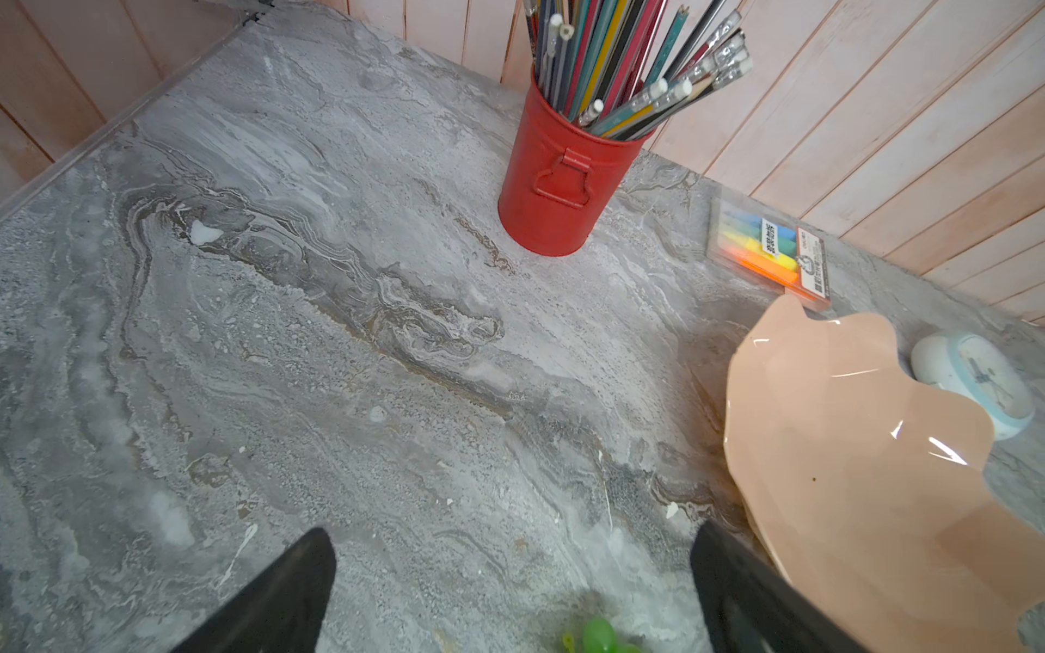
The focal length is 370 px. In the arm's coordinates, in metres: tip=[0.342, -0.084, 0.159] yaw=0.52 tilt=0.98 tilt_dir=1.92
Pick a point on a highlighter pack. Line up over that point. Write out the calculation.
Highlighter pack: pixel (767, 248)
Where the gripper would land: (449, 548)
Offset right in the picture ≈ 0.312 m
Offset up in the picture ≈ 0.255 m
Picture right, in the arm's axes = (cos(yaw), sin(yaw)) = (cos(0.52), sin(0.52)) = (0.868, 0.497)
Picture up, in the arm's axes = (-sin(yaw), cos(yaw)) = (-0.497, 0.868)
Move = offset right × picture right + offset up × picture up = 0.312 × (0.868, 0.497) + 0.255 × (-0.497, 0.868) = (0.144, 0.376) m
Goal = tip + move = (0.342, -0.084) + (0.144, 0.376) = (0.486, 0.292) m
Distance to move = √(0.144² + 0.376²) = 0.403 m
Lined up already (within 0.02 m)? 0.403 ≥ 0.02, so no
